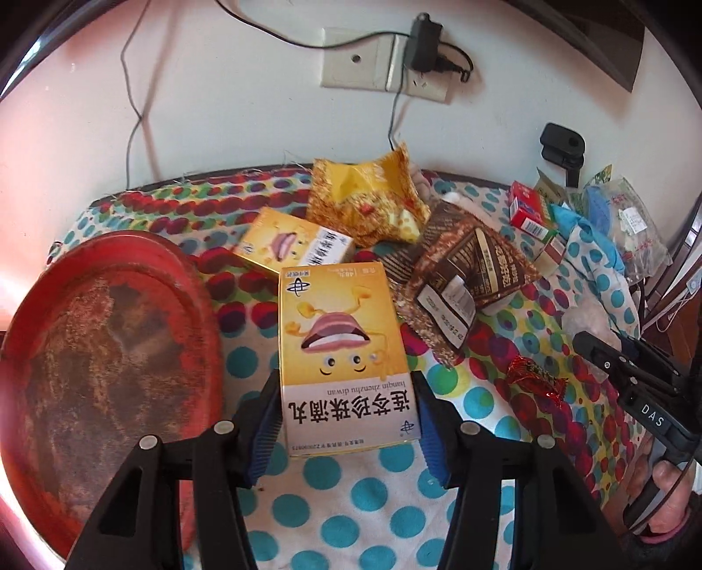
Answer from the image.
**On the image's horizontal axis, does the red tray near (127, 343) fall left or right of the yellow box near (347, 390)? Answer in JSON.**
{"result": "left"}

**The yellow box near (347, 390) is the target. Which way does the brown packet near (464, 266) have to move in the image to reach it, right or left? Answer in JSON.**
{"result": "left"}

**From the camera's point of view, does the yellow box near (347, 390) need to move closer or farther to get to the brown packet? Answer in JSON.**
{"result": "farther"}

